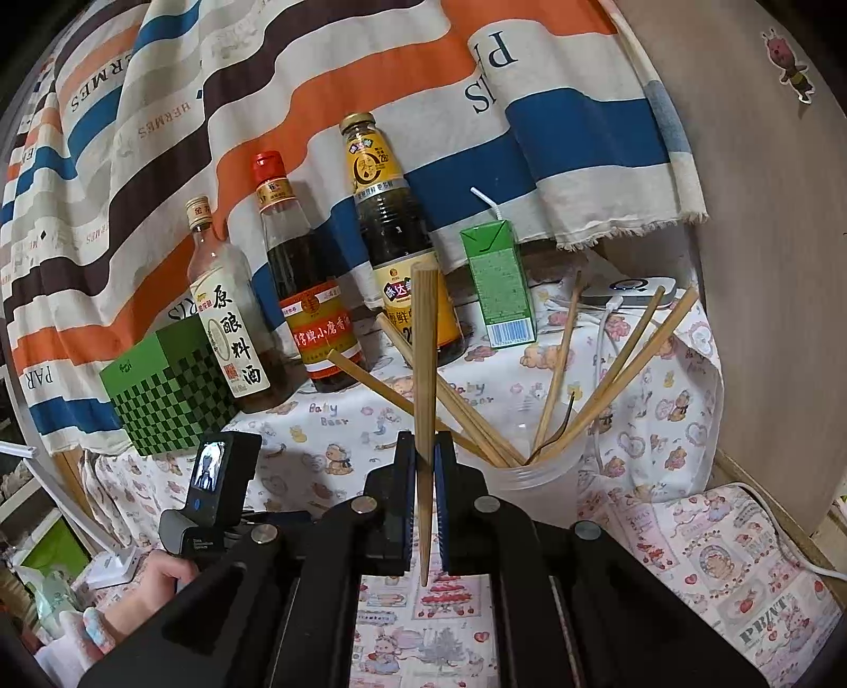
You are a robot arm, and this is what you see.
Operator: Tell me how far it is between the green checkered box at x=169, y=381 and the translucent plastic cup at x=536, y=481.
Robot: ~35.1 centimeters.
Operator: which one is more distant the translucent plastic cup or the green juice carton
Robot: The green juice carton.
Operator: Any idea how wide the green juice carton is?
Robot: ~4.4 centimeters.
